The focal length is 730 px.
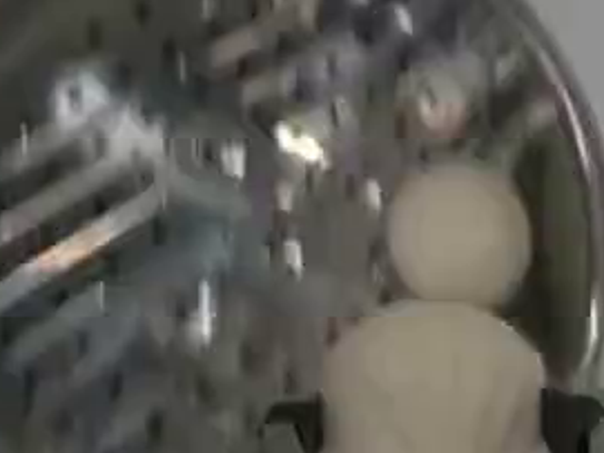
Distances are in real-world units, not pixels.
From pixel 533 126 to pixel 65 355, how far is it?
0.235m

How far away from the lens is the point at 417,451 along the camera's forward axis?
16.9cm

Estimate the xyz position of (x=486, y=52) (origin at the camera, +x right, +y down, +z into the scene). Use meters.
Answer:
(0.090, -0.084, 0.346)

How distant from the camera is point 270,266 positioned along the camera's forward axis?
0.347 metres

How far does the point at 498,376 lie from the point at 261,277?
0.592 ft

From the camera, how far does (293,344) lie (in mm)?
343

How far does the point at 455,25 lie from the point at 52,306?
22.5 centimetres

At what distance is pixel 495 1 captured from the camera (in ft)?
1.103

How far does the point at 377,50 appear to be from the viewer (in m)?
0.360

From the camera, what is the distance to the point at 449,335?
185 millimetres

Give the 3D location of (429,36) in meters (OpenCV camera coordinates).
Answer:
(0.064, -0.094, 0.356)

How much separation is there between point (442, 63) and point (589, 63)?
1.037 feet

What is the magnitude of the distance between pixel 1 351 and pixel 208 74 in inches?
5.89

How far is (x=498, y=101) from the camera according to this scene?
1.137 feet

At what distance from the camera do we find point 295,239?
1.147 feet

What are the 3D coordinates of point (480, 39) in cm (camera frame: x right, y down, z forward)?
(8.7, -9.1, 34.6)

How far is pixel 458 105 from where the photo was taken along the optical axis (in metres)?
0.352
